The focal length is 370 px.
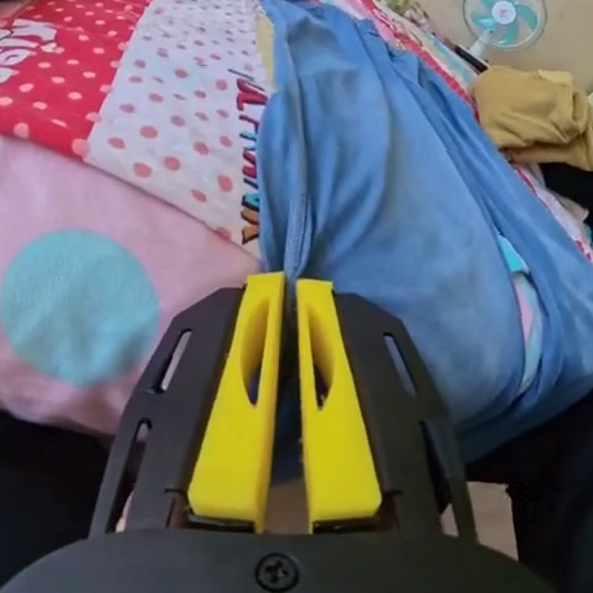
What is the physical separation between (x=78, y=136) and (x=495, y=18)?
6.497ft

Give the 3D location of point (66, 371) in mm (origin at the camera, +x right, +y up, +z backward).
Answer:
(-112, -37, -157)

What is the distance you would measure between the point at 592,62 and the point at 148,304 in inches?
113.59

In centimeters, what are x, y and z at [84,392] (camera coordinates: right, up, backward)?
(-10.7, -4.9, -16.5)

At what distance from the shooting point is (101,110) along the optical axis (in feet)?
0.62

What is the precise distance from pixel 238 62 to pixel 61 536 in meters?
0.39

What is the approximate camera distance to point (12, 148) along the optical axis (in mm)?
151

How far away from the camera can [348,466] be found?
6.9cm

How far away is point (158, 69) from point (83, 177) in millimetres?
140

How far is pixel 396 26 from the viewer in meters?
1.06

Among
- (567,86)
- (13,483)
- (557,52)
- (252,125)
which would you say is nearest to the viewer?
(13,483)

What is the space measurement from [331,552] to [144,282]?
155 mm

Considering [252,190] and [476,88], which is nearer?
[252,190]

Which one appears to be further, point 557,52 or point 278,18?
point 557,52

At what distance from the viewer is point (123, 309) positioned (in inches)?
6.56

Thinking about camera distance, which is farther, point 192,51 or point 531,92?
point 531,92

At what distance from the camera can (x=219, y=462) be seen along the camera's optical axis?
69 mm

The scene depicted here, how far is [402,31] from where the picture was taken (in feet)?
3.46

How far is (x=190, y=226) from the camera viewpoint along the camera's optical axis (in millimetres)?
190

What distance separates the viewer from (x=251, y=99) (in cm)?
27.4

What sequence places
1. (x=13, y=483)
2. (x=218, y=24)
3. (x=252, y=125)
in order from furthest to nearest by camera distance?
1. (x=218, y=24)
2. (x=252, y=125)
3. (x=13, y=483)

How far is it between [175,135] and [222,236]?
75mm

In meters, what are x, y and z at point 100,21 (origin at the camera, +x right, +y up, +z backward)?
(-0.193, 0.268, -0.266)
